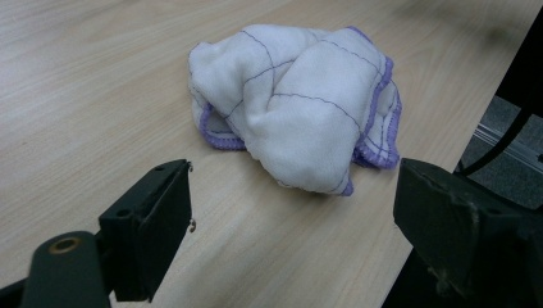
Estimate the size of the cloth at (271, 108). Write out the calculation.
Real span ≈ 13.3 cm
Endpoints: (192, 106), (399, 112)
Span in pixels = √((399 - 192)² + (112 - 106)²) = 207 px
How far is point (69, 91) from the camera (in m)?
0.167
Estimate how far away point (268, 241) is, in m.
0.133
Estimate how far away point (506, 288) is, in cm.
6.2
